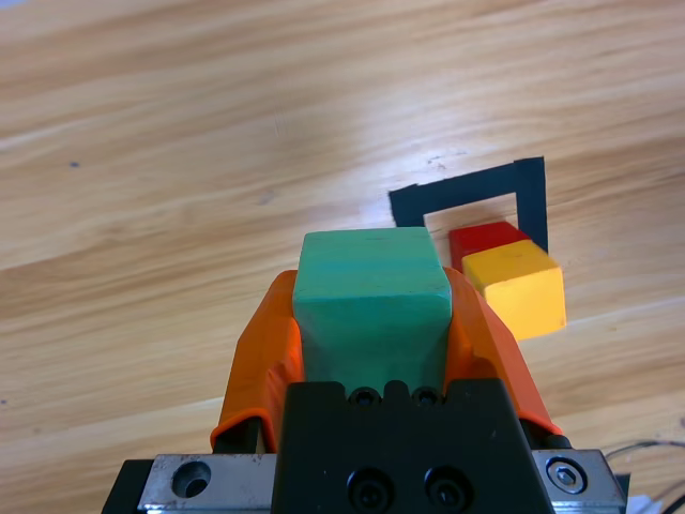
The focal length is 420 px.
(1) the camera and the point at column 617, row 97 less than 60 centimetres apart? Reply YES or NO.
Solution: YES
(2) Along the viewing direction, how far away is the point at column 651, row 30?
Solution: 24.4 centimetres.
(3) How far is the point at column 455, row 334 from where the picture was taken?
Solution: The depth is 10.4 centimetres.
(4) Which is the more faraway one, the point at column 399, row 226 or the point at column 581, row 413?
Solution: The point at column 581, row 413 is farther.
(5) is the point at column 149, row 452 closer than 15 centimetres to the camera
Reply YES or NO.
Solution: NO
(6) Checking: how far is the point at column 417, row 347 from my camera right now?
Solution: I'd say 11.0 centimetres.
